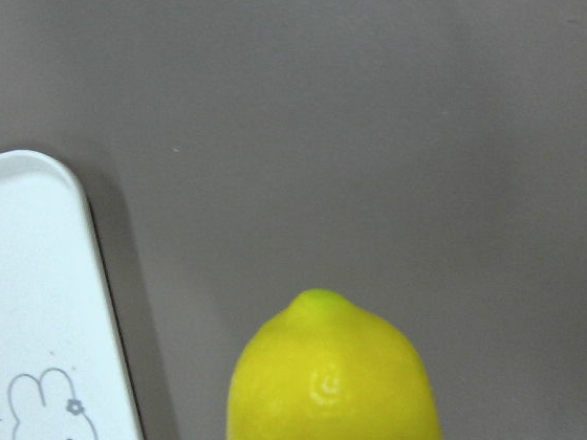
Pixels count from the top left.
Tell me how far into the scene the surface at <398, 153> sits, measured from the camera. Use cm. 24.1 cm
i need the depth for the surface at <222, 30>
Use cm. 24.7 cm
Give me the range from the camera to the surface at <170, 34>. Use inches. 9.9 in
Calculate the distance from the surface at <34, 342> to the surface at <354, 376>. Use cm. 22.7 cm
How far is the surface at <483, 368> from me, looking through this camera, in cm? 24.5 cm
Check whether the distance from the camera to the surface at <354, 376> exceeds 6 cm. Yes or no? yes
